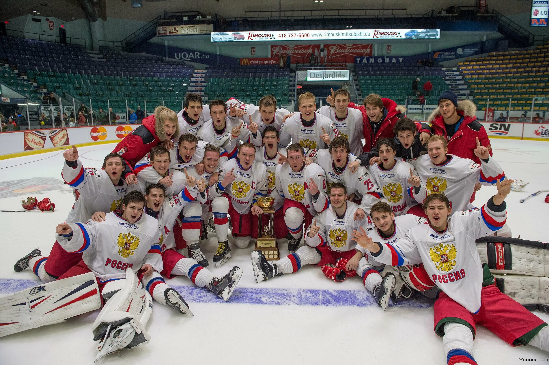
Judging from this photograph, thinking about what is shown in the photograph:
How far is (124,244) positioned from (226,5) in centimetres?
2608

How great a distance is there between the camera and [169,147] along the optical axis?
12.9 feet

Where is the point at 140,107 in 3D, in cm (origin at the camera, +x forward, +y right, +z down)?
(1552, -617, -346)

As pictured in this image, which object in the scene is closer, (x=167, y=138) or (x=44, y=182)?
(x=167, y=138)

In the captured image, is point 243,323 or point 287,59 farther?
point 287,59

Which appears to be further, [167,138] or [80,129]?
[80,129]

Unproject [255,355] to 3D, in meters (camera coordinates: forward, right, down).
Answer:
(2.21, -0.13, 1.14)

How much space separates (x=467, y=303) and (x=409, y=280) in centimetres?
48

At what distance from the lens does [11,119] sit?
10.2 metres

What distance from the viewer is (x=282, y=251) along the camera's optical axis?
3.99m

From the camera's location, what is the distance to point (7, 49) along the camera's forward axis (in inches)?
677

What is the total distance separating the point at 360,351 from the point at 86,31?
27.0 meters

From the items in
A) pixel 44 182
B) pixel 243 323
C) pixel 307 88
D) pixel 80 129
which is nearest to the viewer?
pixel 243 323

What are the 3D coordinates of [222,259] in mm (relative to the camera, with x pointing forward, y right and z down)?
(3617, -564, 835)

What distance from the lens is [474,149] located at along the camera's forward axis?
3.27 metres

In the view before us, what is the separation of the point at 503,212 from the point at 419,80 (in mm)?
20559

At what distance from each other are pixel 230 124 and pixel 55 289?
9.08 ft

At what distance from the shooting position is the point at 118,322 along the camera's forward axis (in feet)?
7.01

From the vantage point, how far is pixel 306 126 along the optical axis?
429cm

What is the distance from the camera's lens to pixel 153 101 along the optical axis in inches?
624

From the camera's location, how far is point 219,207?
12.6ft

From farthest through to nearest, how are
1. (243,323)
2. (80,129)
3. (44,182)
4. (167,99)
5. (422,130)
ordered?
(167,99) > (80,129) > (44,182) > (422,130) > (243,323)

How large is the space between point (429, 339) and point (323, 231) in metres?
1.38
